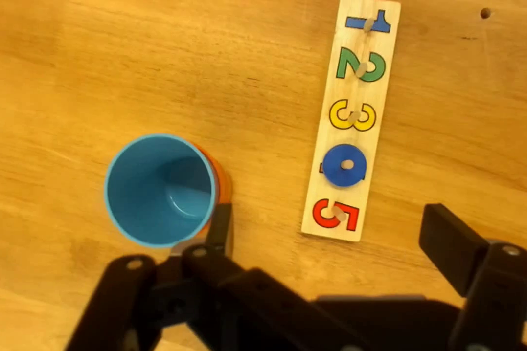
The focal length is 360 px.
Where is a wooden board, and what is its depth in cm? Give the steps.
Pixel: (355, 93)
Opposite edges: (321, 112), (380, 123)
Apparent size = √((380 − 321)² + (123 − 112)²) = 60 px
Physical size ≈ 5.4 cm
Distance = focal length × physical size ÷ apparent size = 360 × 5.4 ÷ 60 = 32.4 cm
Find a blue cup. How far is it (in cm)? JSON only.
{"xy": [159, 187], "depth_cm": 32.6}
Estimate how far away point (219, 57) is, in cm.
34.3
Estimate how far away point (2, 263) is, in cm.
37.0
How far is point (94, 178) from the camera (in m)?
0.358
